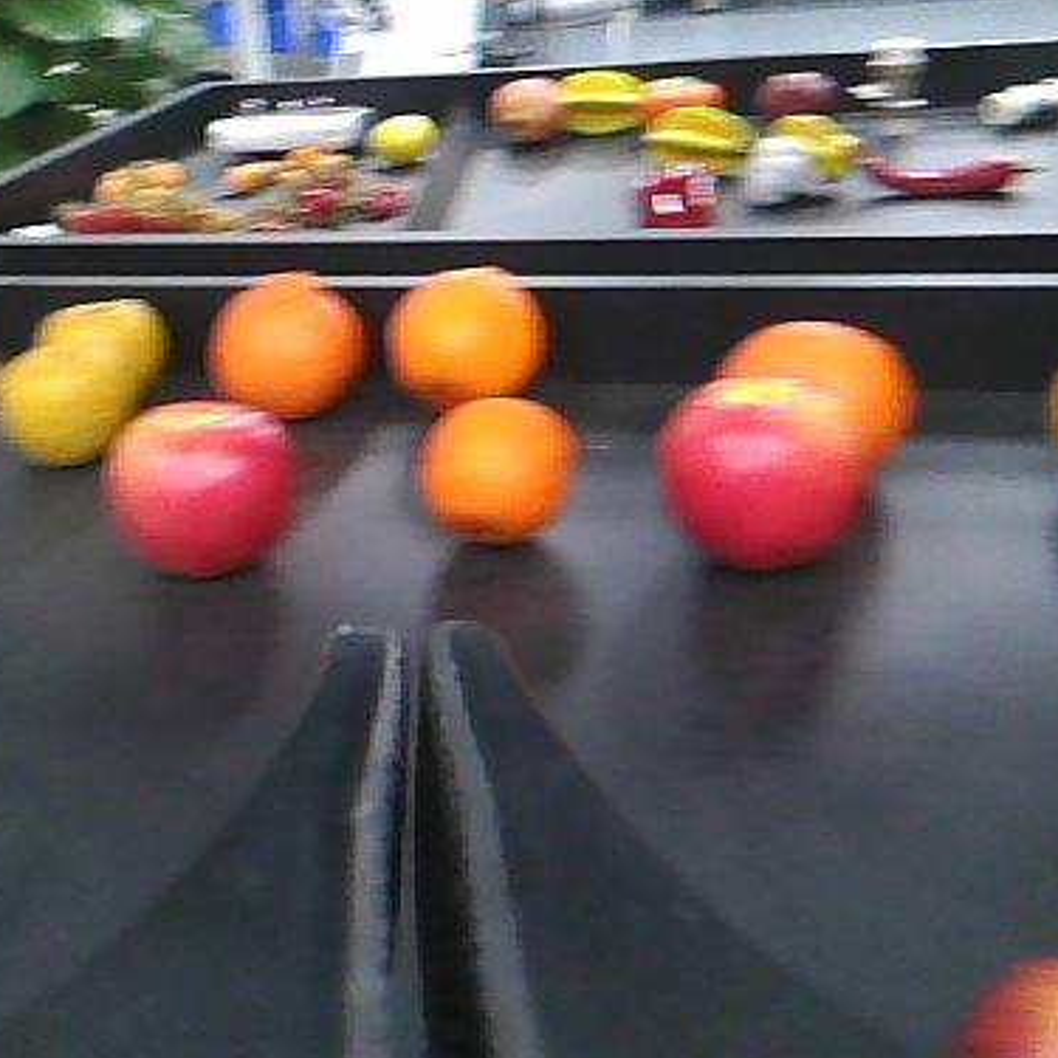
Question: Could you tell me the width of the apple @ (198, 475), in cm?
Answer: 9.6 cm

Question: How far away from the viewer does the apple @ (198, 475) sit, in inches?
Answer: 27.3 in

